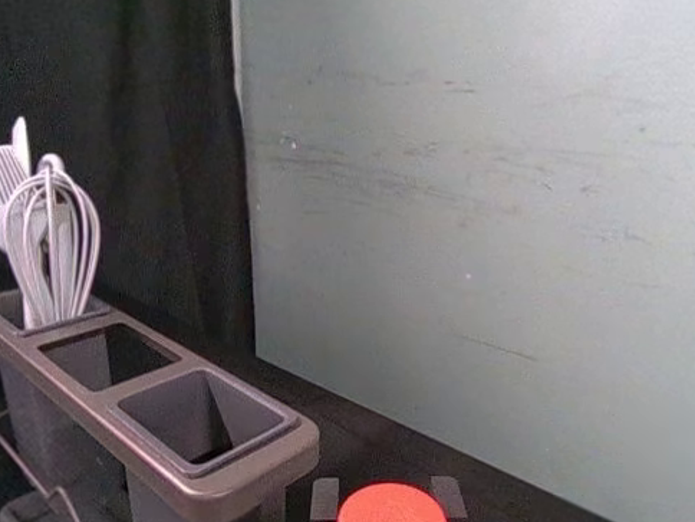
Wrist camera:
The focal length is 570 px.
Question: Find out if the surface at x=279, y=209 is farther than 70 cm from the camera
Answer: yes

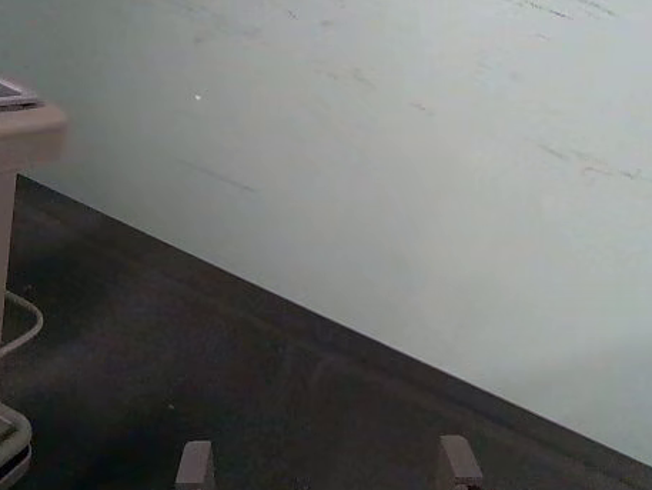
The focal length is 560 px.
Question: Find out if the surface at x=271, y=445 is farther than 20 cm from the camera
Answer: yes

